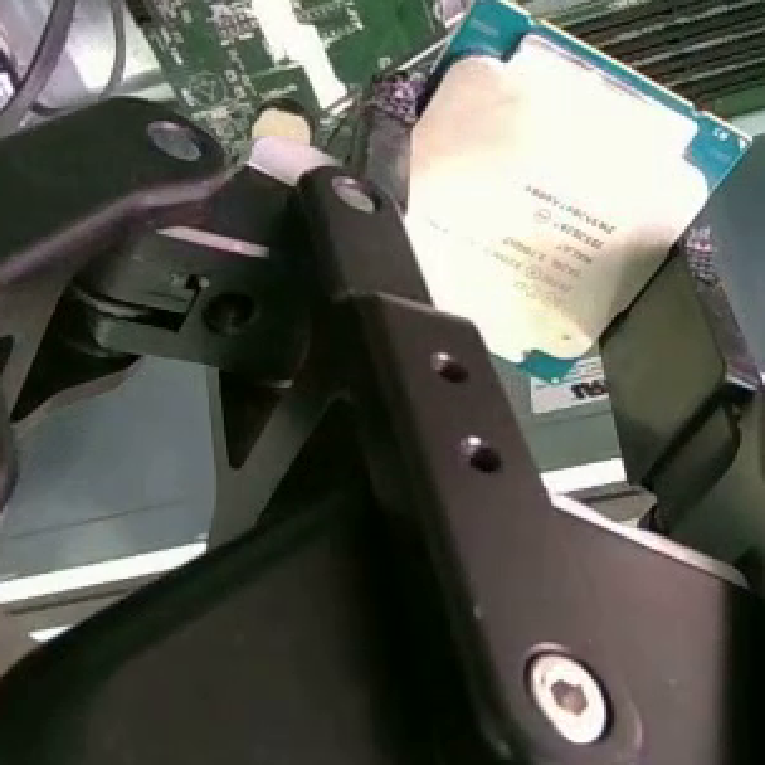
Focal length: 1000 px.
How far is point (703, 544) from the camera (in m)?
0.112
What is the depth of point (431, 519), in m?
0.071
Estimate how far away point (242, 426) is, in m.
0.109
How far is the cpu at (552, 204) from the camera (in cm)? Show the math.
Physical size ≈ 4.3 cm
Endpoints: (416, 126), (658, 266)
Size in the image = √((658 - 416)² + (266 - 126)²) = 280 px
Depth = focal length · physical size / size in the image = 1000 · 4.3 / 280 = 15.4 cm
